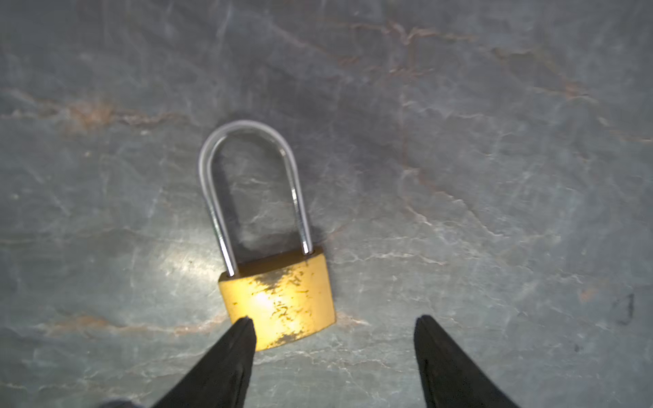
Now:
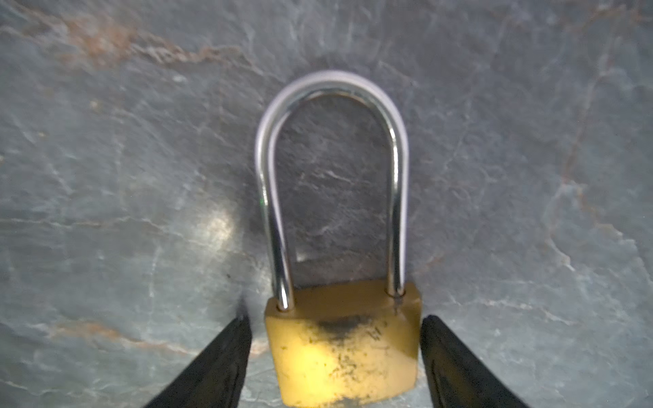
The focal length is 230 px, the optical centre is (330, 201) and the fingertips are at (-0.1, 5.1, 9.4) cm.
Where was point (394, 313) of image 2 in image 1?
[305, 264]
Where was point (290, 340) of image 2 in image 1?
[238, 296]
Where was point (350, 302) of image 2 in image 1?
[277, 263]
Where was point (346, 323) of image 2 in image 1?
[274, 276]
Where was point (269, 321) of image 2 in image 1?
[222, 285]
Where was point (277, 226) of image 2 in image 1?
[218, 217]
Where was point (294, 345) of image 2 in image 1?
[241, 300]
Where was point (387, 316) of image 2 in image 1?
[302, 267]
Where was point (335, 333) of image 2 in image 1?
[267, 284]
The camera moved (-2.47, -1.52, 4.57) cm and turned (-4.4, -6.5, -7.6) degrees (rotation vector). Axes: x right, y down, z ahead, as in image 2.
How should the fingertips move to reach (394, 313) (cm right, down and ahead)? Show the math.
Match in image 1: (305, 264)
Lens distortion: small
With the camera's turn undone = (305, 264) rotated by (4.4, 6.5, 7.6) degrees = (325, 243)
Shift in y = 243 - 313 = -70 px
Pixels from centre = 243 - 201 = 42 px
Depth = (focal length * move down - pixels from centre * move ahead) / shift = (230 * (-1.52) - 42 * 4.57) / (-70) = (-349.6 - 191.94) / (-70) = -541.54 / (-70) = 7.7 cm
Right of the camera: about 2.1 cm
Down from the camera: about 3.5 cm
From the fingertips = (right, down, depth) - fingertips = (2.1, 3.5, 7.7) - (-0.1, 5.1, 9.4) = (2.2, -1.6, -1.7) cm
If I closed now, would that point be between the fingertips? no
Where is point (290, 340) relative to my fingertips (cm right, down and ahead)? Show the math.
Match in image 1: (238, 296)
Lens distortion: small
With the camera's turn undone = (238, 296) rotated by (4.4, 6.5, 7.6) degrees = (259, 262)
Shift in y = 262 - 340 = -78 px
Pixels from centre = 262 - 201 = 61 px
Depth = (focal length * move down - pixels from centre * move ahead) / shift = (230 * (-1.52) - 61 * 4.57) / (-78) = (-349.6 - 278.77) / (-78) = -628.37 / (-78) = 8.1 cm
Right of the camera: about -1.4 cm
Down from the camera: about 4.6 cm
From the fingertips = (right, down, depth) - fingertips = (-1.4, 4.6, 8.1) - (-0.1, 5.1, 9.4) = (-1.3, -0.5, -1.3) cm
If I closed now, would that point be between the fingertips? maybe
